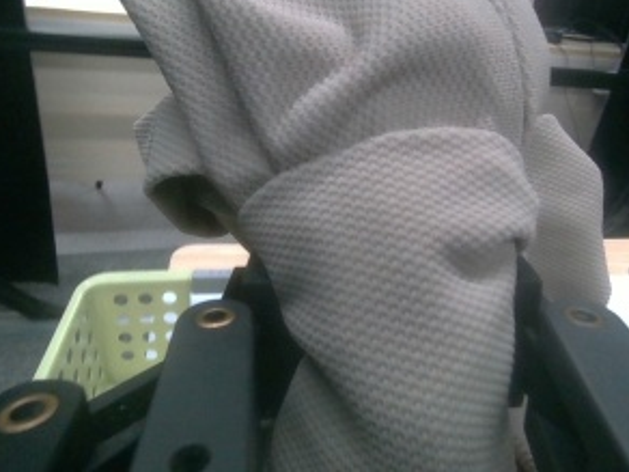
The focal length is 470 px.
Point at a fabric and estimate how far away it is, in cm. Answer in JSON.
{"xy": [388, 223], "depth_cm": 6.7}
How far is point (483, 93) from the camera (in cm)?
7.6
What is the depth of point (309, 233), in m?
0.070
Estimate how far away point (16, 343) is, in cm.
112.9
